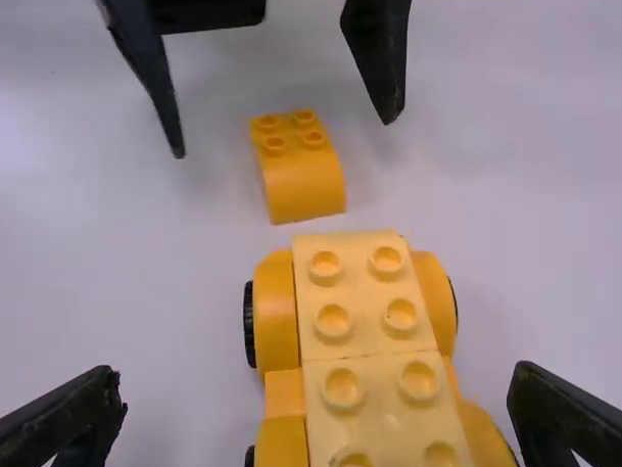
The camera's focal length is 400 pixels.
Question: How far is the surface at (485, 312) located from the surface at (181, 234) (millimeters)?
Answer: 121

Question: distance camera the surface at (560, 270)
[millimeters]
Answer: 153

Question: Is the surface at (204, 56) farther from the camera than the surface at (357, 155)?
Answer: yes

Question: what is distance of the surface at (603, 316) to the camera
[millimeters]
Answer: 140

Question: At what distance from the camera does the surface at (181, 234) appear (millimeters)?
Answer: 164

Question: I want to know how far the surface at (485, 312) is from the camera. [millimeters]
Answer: 141

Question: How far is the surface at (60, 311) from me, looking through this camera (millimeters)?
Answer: 141

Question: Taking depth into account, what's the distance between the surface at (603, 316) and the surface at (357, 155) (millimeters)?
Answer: 119

